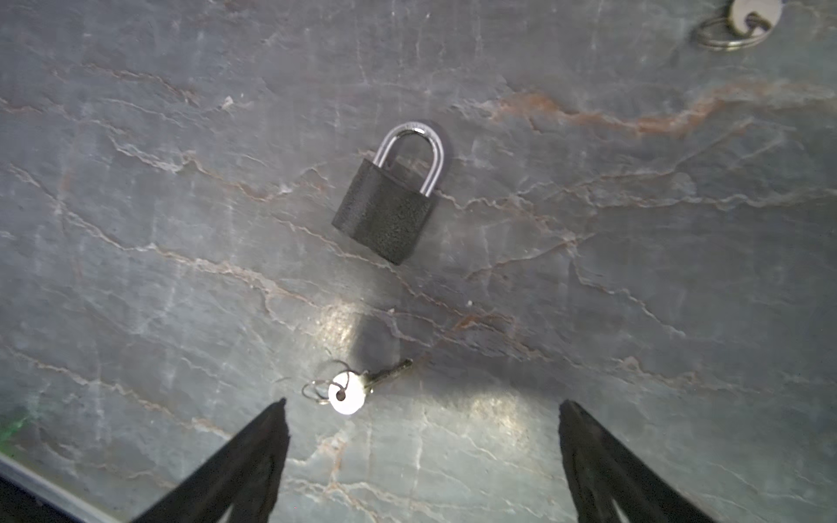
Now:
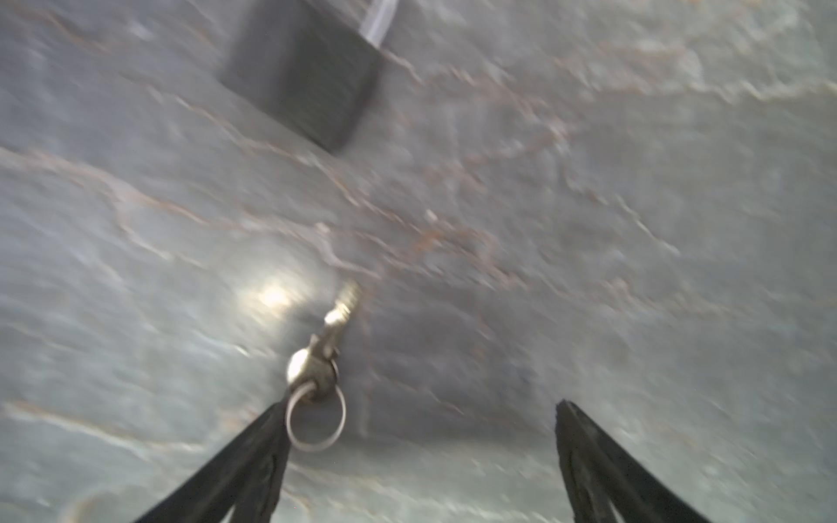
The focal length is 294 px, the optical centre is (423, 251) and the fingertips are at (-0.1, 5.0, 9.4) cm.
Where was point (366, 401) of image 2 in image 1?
[420, 440]
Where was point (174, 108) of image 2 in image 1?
[302, 235]
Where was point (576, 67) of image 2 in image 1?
[581, 192]
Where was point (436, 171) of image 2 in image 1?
[473, 271]
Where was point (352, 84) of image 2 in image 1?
[414, 223]
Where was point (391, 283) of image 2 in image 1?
[440, 352]
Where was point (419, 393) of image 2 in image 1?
[460, 438]
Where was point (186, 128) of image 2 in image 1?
[308, 247]
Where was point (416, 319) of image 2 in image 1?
[458, 380]
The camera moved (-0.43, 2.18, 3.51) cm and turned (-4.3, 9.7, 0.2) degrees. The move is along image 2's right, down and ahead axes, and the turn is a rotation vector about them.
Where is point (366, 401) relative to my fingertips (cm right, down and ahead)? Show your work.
In image 1: (420, 440)
Lens distortion: small, but non-square pixels can throw off triangulation
Depth by eye: about 9.9 cm
Right of the camera: about -1.9 cm
Down from the camera: about 4.7 cm
From the fingertips = (right, down, depth) - fingertips = (-1.9, 4.7, 9.9) - (-0.1, 5.0, 9.4) = (-1.8, -0.3, 0.5) cm
Is that point where the fingertips would close? maybe
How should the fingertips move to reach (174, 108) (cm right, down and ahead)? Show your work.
In image 1: (302, 235)
Lens distortion: small
With the camera's turn undone = (302, 235) rotated by (4.3, -9.7, -0.2) degrees = (237, 211)
Disparity in y = 211 - 108 = 103 px
Pixels from centre = 211 - 251 = -40 px
Depth = (focal length * move down - pixels from centre * move ahead) / disparity = (294 * 2.18 - (-40) * 3.51) / 103 = (640.92 - (-140.4)) / 103 = 781.32 / 103 = 7.6 cm
Right of the camera: about -6.5 cm
Down from the camera: about -3.5 cm
From the fingertips = (right, down, depth) - fingertips = (-6.5, -3.5, 7.6) - (-0.1, 5.0, 9.4) = (-6.4, -8.5, -1.8) cm
Is that point where the fingertips would close? no
